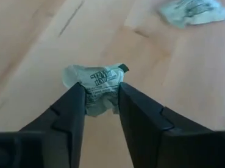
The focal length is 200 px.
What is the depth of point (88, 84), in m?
0.10
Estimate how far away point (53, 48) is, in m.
0.13
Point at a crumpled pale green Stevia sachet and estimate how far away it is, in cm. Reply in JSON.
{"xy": [97, 87], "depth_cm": 10.1}
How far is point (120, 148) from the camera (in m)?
0.12
